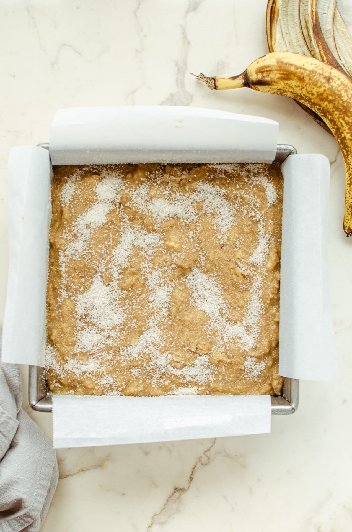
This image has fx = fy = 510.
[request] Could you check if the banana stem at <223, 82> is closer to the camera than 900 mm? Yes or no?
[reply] yes
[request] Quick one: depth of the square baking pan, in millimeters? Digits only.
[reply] 404
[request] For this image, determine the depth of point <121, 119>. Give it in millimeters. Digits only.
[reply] 383
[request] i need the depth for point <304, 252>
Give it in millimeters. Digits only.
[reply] 388
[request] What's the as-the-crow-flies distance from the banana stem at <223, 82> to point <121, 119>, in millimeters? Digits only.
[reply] 110
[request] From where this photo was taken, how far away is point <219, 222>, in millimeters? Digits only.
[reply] 409
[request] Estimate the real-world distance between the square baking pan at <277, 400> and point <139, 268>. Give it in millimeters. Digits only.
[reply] 153
